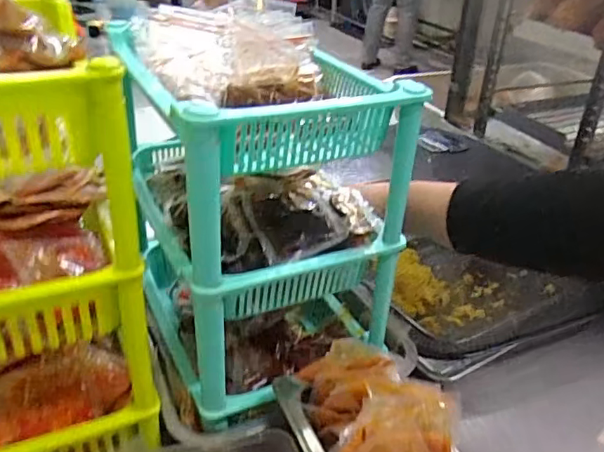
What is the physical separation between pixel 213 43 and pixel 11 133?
28.3cm

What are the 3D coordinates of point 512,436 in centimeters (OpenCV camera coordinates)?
(21.7, 21.7, 58.1)

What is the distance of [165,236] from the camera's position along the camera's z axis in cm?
49.8

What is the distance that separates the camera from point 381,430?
0.42 m

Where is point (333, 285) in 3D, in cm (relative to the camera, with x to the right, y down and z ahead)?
(2.9, 5.5, 51.8)

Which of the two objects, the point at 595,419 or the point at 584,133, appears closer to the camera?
the point at 595,419

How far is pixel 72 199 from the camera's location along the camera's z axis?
20.57 inches

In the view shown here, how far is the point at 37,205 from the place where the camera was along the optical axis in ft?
1.66

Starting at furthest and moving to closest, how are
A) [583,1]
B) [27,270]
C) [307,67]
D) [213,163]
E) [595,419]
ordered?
[583,1] > [595,419] > [307,67] > [27,270] > [213,163]

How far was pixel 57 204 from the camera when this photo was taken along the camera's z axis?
0.51m

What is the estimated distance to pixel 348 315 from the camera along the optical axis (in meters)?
0.64

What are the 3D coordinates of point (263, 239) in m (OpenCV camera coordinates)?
(-0.033, 0.012, 0.483)

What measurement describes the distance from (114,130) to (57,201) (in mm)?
181

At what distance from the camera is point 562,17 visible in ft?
2.49

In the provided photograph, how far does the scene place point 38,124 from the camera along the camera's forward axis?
351 mm

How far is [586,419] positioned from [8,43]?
2.203 ft

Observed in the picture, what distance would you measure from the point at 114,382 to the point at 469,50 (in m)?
0.75

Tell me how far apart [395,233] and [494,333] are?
0.23 meters

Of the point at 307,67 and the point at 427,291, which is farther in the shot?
the point at 427,291

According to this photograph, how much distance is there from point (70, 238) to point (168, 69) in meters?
0.17

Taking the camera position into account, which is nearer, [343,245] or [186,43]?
[343,245]

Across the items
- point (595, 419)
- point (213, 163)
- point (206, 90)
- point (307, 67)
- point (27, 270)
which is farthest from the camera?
point (595, 419)

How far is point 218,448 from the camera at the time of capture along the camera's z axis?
47.9 cm
